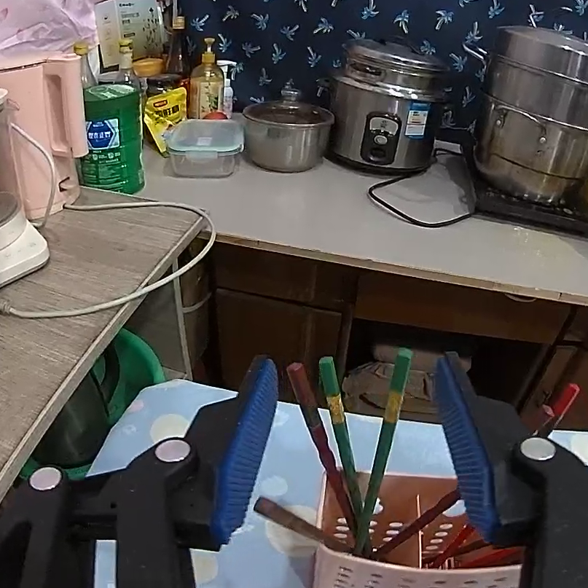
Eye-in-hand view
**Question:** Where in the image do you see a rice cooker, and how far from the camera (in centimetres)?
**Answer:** [386, 115], 86cm

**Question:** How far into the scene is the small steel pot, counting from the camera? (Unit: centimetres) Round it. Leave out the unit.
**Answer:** 85

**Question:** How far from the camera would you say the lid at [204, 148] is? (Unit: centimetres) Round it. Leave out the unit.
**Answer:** 78

